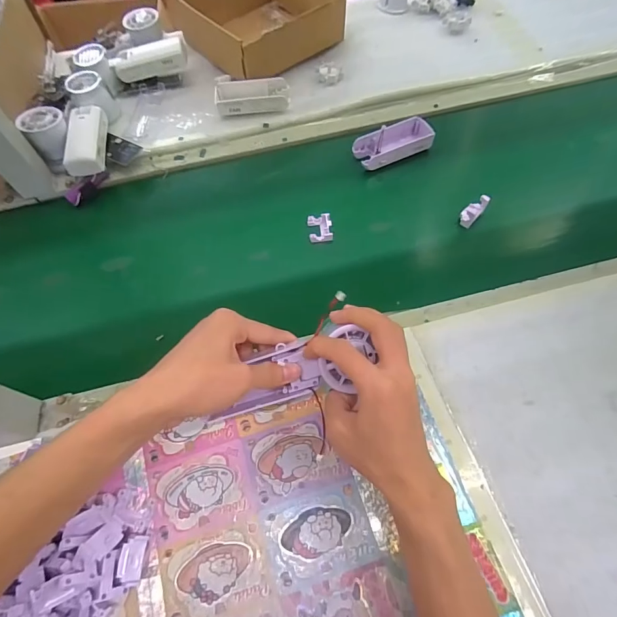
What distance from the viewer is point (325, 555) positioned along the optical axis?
338mm

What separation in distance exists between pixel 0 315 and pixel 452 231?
1.866 ft

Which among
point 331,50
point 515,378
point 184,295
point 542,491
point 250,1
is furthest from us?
point 250,1

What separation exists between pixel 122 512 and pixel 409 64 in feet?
2.41

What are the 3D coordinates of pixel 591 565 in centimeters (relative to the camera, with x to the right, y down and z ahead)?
(23.5, 21.4, 33.0)

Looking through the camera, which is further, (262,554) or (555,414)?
(555,414)

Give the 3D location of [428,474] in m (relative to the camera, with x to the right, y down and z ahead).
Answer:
(0.087, 0.120, 0.285)

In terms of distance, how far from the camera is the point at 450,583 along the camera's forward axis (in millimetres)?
268

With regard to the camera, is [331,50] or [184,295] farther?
[331,50]

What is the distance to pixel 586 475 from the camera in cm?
36.0

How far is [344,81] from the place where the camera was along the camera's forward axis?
629mm

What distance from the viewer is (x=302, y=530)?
1.137ft

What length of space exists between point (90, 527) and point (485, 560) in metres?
0.33

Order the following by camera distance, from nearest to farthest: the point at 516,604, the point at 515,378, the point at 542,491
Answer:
the point at 516,604
the point at 542,491
the point at 515,378

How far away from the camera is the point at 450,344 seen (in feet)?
1.38

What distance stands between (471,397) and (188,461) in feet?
0.92

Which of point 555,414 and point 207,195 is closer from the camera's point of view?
point 555,414

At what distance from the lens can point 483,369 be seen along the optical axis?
0.41m

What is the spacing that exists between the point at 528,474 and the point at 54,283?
574 millimetres

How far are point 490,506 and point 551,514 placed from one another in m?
0.05

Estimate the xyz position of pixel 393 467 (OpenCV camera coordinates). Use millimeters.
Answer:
(60, 114, 282)

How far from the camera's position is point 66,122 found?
545 mm

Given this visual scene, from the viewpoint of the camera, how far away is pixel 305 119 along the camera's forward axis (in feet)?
1.94
